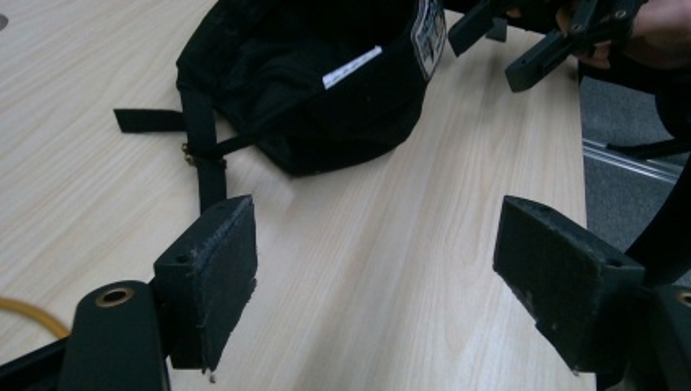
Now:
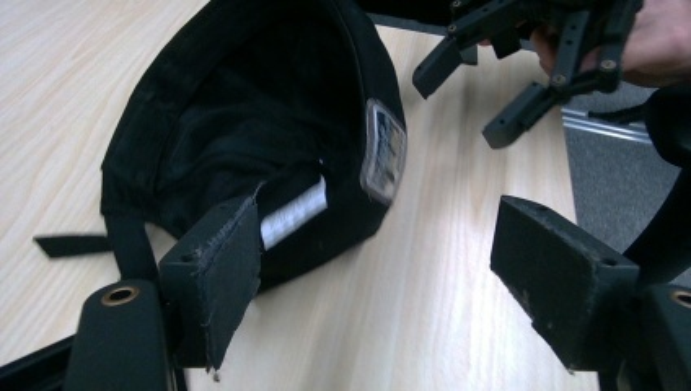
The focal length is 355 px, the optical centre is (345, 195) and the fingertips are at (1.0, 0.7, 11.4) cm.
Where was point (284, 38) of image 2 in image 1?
out of view
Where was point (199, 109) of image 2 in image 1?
[257, 42]
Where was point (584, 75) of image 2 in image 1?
[599, 26]
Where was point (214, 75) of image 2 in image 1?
[276, 11]
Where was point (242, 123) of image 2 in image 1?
[295, 51]
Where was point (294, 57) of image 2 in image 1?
[347, 3]
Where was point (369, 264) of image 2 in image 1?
[394, 171]
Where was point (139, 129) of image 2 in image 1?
[209, 43]
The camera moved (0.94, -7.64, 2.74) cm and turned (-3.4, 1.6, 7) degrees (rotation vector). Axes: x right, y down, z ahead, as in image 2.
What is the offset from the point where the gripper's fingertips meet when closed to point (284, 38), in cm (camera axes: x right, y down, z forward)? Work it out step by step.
In image 1: out of view, so can't triangulate
Estimated depth ≈ 25.2 cm
Right of the camera ≈ -4.4 cm
Down from the camera ≈ -11.3 cm
From the fingertips = (right, down, depth) − fingertips = (-4.4, -11.3, 25.2) − (1.0, 0.7, 11.4) = (-5.4, -12.0, 13.8) cm
Is that point where the fingertips would close? no
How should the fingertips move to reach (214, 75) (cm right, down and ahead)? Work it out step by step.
In image 1: (276, 11)
Lens distortion: small
Without the rotation = (276, 11) rotated by (3.4, -1.6, -7) degrees = (239, -7)
Disparity in y = -7 − 75 = -82 px
Pixels from centre = -7 − 195 = -202 px
Depth = (focal length × move down − pixels from centre × move ahead) / disparity = (355 × (-7.64) − (-202) × 2.74) / (-82) = (-2712.2 − (-553.48)) / (-82) = -2158.72 / (-82) = 26.3 cm
Right of the camera = (x − centre x) × depth / focal length = (214 − 345) × 26.3 / 355 = -9.7 cm
Down from the camera = (y − centre y) × depth / focal length = (75 − 195) × 26.3 / 355 = -8.9 cm
From the fingertips = (right, down, depth) − fingertips = (-9.7, -8.9, 26.3) − (1.0, 0.7, 11.4) = (-10.7, -9.6, 14.9) cm
Is that point where the fingertips would close? no
